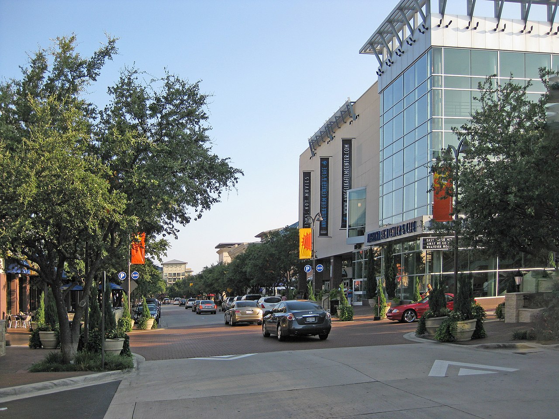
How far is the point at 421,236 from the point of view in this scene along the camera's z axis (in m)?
38.1

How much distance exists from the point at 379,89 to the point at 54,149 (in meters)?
37.9

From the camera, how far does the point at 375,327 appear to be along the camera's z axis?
26.6 m

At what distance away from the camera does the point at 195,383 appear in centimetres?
1191

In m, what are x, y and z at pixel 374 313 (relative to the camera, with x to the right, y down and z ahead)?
(5.56, 6.10, 33.09)

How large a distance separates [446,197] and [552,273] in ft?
26.8

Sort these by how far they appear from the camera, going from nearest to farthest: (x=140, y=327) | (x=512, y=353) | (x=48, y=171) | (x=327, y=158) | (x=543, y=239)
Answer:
(x=48, y=171) < (x=512, y=353) < (x=543, y=239) < (x=140, y=327) < (x=327, y=158)

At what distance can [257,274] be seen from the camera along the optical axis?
63.8 meters

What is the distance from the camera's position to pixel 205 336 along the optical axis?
2567 cm

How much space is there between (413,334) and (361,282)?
95.5 feet

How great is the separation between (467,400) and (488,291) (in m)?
28.9

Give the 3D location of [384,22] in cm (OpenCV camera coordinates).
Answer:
(800, -1416, 4269)

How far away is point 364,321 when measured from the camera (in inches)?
1238

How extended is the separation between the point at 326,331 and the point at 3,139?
12.8 meters

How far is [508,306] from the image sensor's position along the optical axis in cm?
2220

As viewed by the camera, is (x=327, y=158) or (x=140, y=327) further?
(x=327, y=158)

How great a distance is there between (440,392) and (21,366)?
434 inches

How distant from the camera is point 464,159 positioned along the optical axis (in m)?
20.2

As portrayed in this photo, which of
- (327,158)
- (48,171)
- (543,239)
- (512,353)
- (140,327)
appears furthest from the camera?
(327,158)

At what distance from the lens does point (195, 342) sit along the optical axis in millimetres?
22781

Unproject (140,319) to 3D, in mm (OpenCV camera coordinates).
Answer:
(-7980, 6327, 32281)

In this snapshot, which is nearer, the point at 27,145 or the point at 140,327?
the point at 27,145

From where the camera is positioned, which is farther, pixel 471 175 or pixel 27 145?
pixel 471 175
